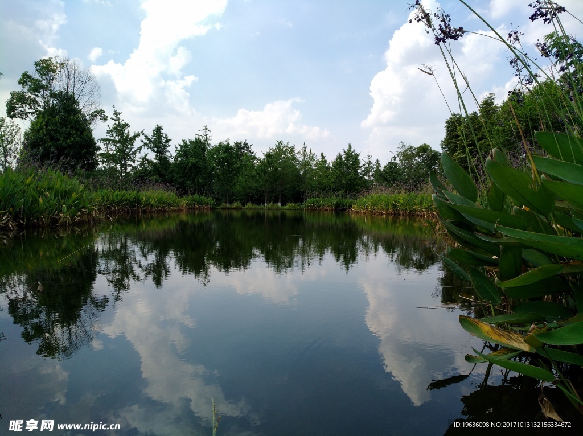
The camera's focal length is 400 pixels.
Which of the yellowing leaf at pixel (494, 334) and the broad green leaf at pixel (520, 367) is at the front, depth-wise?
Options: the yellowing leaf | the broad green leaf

the broad green leaf

